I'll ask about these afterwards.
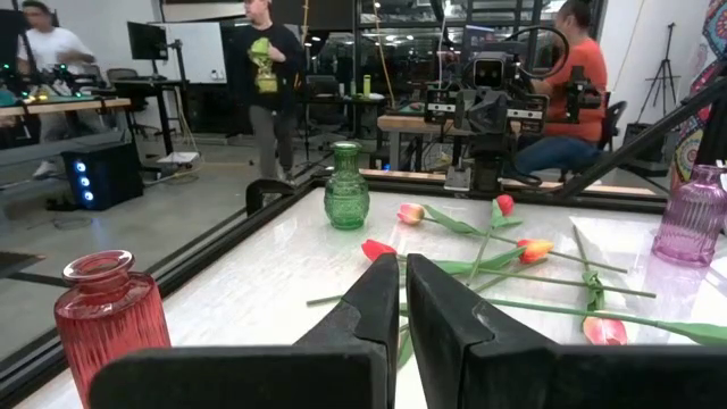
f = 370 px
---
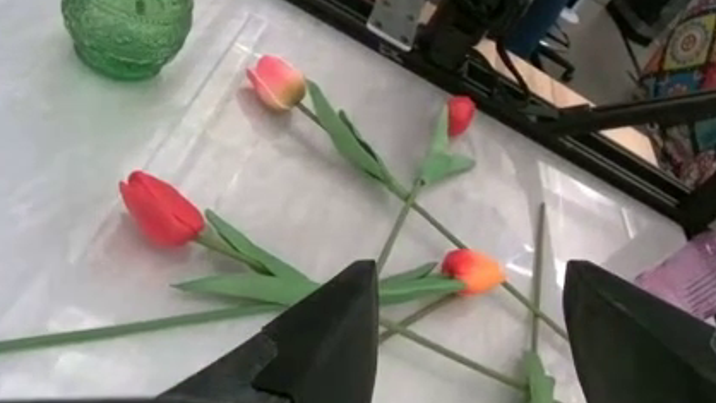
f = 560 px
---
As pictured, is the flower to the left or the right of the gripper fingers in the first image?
right
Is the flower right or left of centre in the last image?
left
